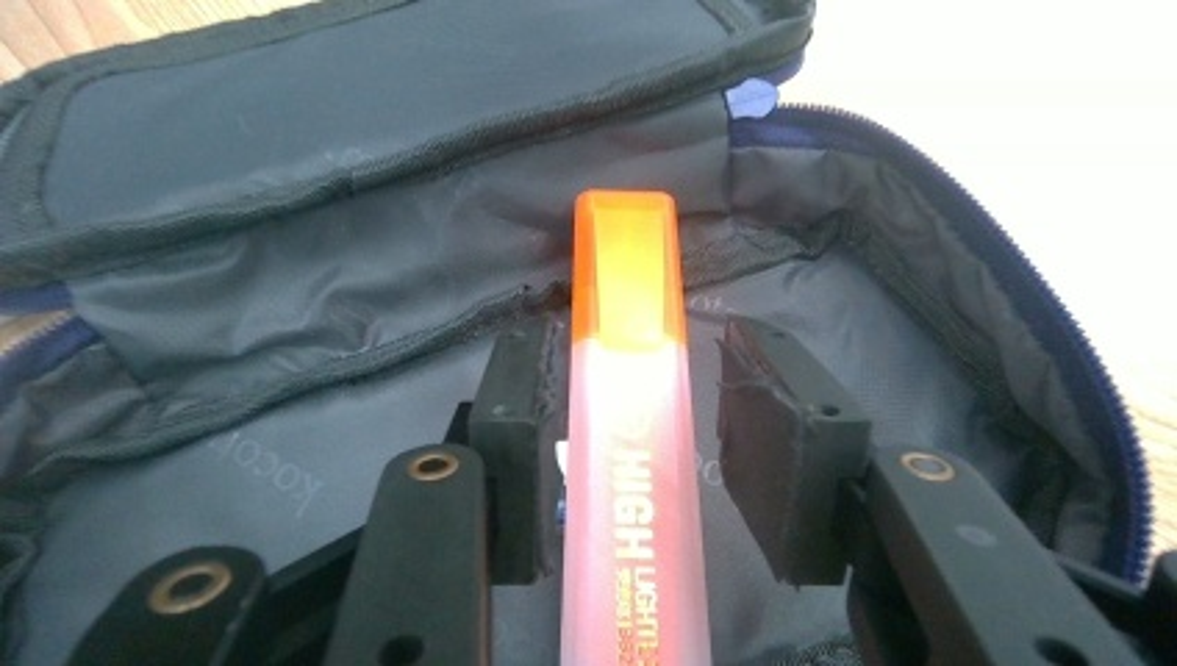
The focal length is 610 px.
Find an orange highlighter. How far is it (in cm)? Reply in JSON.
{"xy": [634, 586], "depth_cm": 8.1}
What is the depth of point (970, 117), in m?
0.194
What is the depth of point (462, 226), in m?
0.144
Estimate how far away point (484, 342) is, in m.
0.146
